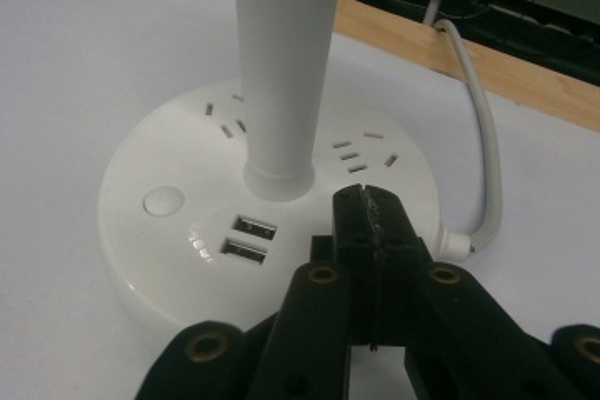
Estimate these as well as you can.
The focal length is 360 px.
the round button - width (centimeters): 1.2
